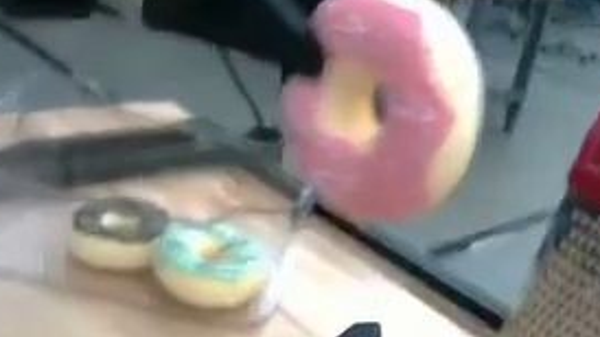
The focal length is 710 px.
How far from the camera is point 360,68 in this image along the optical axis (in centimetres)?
25.4

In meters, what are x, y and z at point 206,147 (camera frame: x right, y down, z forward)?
(-0.095, -0.021, 0.813)

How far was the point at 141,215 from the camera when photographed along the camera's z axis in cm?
62.2

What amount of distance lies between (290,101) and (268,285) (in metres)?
0.33

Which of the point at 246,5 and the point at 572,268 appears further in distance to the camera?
the point at 572,268

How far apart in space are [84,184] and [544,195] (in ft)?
9.28

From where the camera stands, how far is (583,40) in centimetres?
504.6

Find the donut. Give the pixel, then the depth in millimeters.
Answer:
[388,97], 245 millimeters

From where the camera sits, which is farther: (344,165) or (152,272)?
(152,272)

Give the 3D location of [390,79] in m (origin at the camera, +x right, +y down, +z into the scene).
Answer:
(0.031, -0.030, 0.242)

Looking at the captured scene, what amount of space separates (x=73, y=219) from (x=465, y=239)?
226.1cm

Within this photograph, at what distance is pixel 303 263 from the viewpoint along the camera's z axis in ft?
2.13

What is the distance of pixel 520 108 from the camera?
161.50 inches

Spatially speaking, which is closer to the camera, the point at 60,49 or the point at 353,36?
the point at 353,36

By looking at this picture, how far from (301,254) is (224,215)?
0.312 feet

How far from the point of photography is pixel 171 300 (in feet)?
1.87

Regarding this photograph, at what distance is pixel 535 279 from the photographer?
41.6 centimetres

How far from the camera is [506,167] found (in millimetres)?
3475
